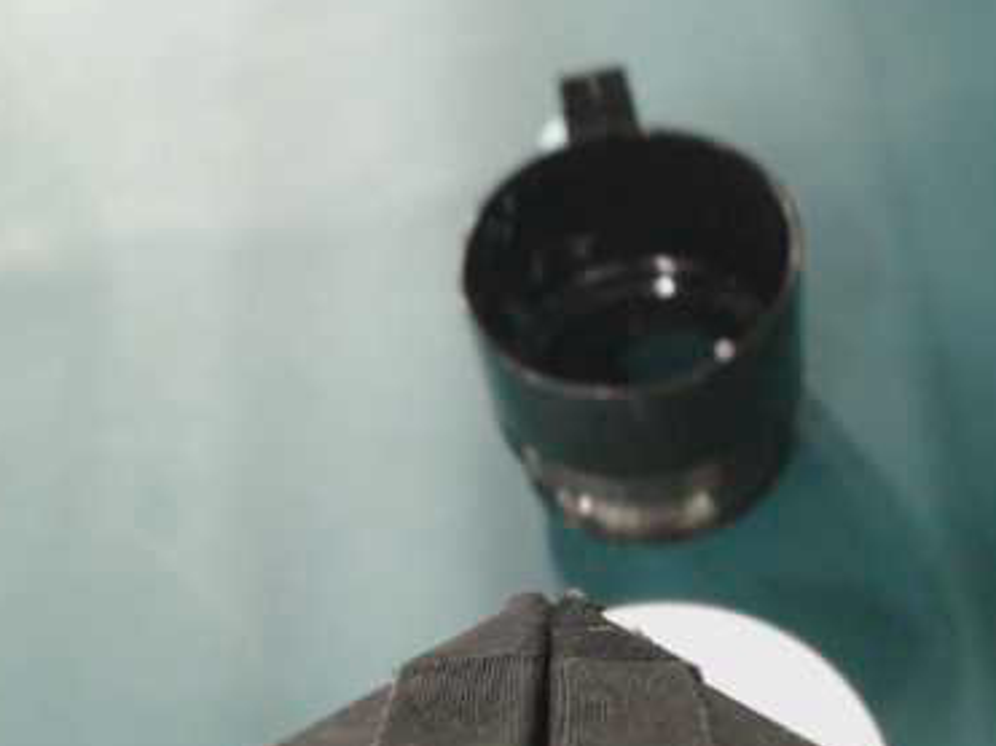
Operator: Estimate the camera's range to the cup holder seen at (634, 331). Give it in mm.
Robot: about 417 millimeters
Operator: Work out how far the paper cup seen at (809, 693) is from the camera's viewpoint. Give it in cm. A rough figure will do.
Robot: about 30 centimeters
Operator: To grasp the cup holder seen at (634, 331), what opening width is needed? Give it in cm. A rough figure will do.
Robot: about 7 centimeters
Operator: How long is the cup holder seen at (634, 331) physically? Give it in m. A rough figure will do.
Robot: about 0.11 meters
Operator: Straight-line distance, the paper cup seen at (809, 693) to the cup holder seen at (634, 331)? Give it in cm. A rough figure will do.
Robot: about 14 centimeters
